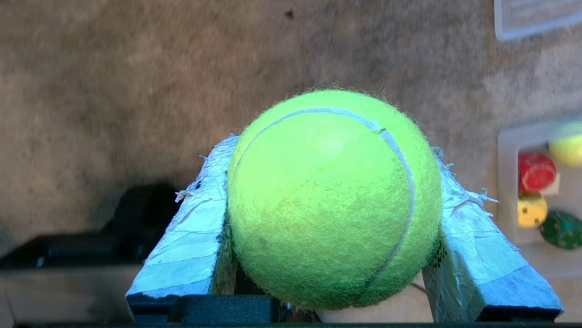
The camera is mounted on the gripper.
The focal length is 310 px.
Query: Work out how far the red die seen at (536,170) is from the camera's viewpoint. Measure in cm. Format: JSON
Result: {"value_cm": 48.1}
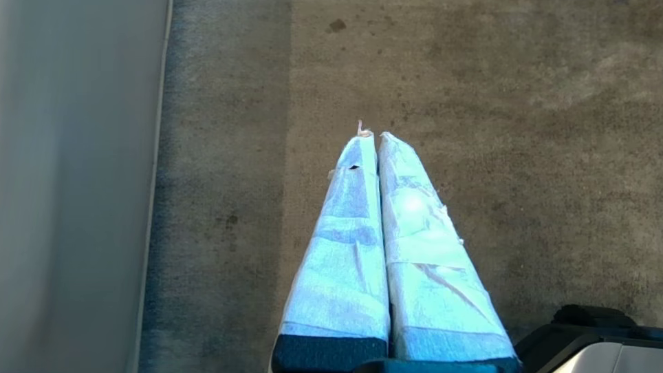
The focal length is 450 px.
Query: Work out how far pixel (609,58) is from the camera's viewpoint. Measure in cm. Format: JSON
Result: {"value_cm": 67.9}
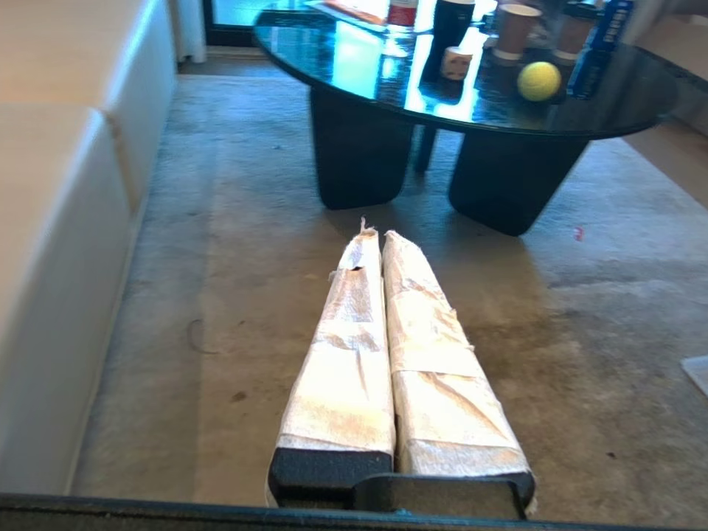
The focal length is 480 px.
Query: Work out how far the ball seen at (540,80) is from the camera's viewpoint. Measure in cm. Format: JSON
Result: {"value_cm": 85.8}
